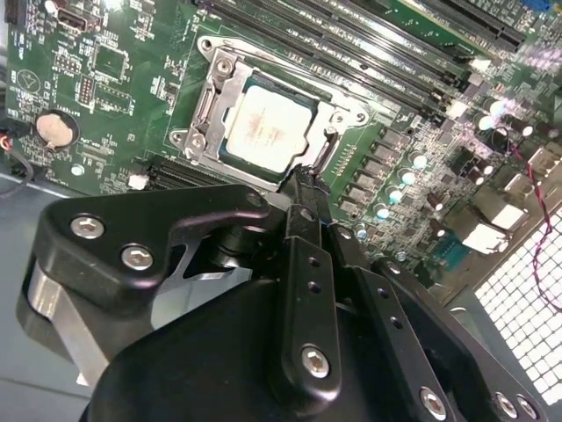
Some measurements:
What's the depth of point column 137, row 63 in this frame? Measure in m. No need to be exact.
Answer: 0.19 m
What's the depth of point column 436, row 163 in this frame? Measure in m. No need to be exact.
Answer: 0.22 m
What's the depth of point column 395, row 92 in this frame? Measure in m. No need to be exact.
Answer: 0.19 m
